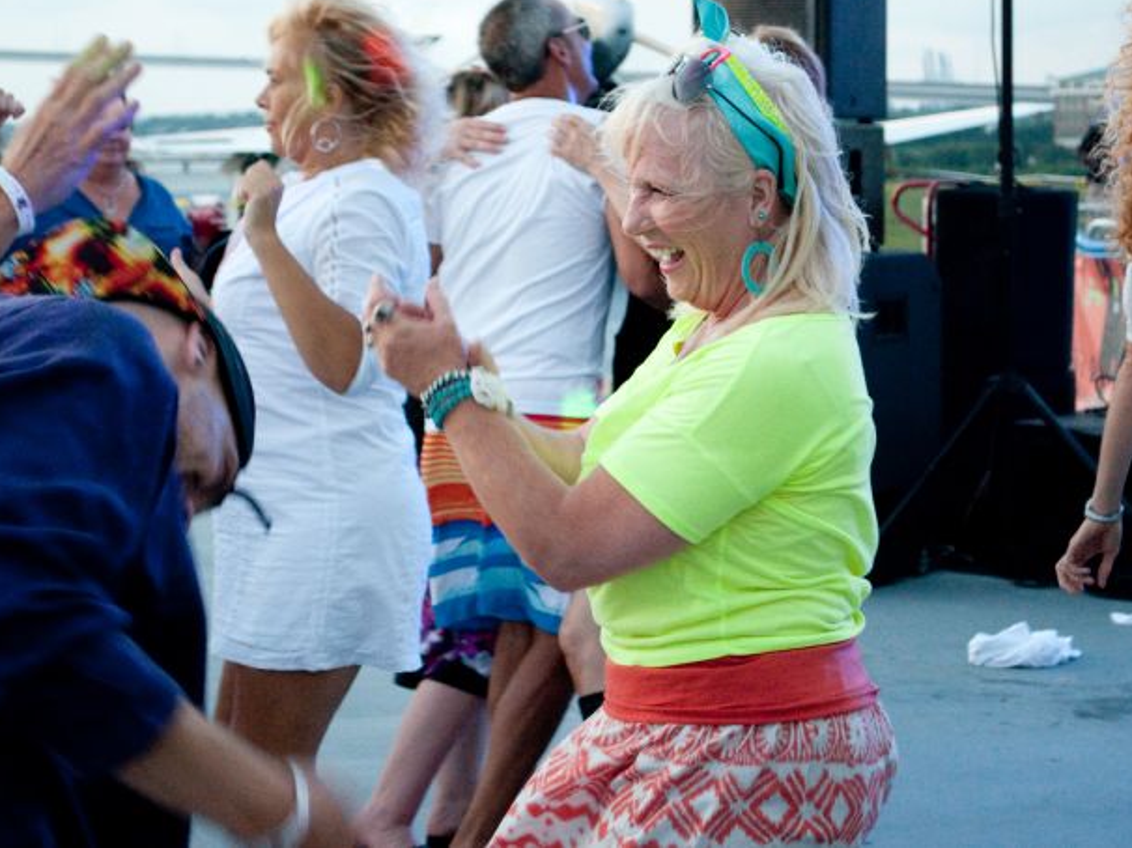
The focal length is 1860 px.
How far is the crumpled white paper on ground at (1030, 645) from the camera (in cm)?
569.9
